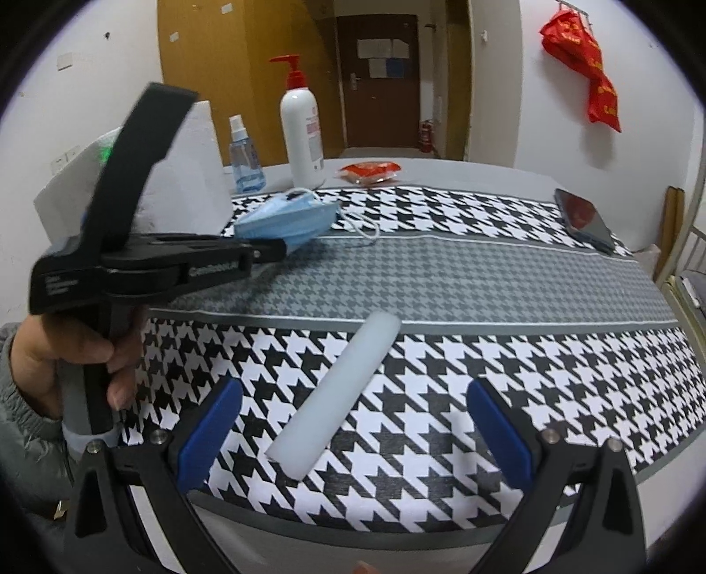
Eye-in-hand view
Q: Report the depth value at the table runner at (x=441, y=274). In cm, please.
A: Approximately 20.5cm
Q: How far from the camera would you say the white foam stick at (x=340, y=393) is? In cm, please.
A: Approximately 13.1cm
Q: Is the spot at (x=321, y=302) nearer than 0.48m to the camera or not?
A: Yes
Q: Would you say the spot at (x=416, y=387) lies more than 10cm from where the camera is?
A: Yes
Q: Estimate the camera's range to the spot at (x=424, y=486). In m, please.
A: Approximately 0.102m
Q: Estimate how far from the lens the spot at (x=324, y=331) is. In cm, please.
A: Approximately 17.5cm
